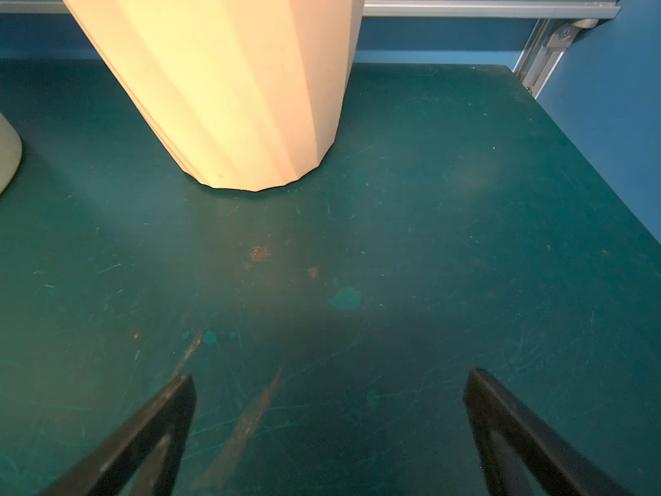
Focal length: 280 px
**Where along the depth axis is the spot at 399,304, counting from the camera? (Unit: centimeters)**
18.1 centimeters

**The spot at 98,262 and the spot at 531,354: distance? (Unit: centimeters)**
28.2 centimeters

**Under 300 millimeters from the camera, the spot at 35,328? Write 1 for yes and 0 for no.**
1

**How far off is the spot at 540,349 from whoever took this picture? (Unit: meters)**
0.170 meters

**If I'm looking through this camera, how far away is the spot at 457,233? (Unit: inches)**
8.4 inches

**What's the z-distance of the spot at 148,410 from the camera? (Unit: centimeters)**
8.1 centimeters

